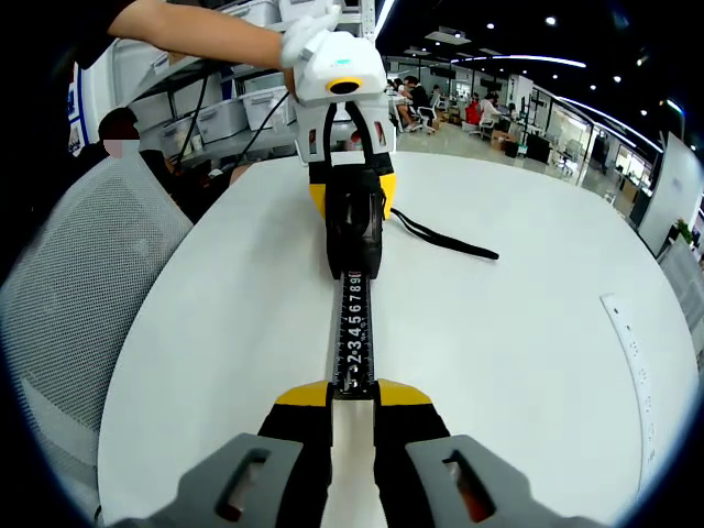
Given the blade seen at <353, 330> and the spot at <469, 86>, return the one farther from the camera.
the spot at <469, 86>
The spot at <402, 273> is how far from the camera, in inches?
8.4 inches
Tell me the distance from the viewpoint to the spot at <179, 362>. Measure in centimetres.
14.6 centimetres
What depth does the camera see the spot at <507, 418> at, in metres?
0.112 metres
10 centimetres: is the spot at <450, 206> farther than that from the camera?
yes
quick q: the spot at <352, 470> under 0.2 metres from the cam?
yes
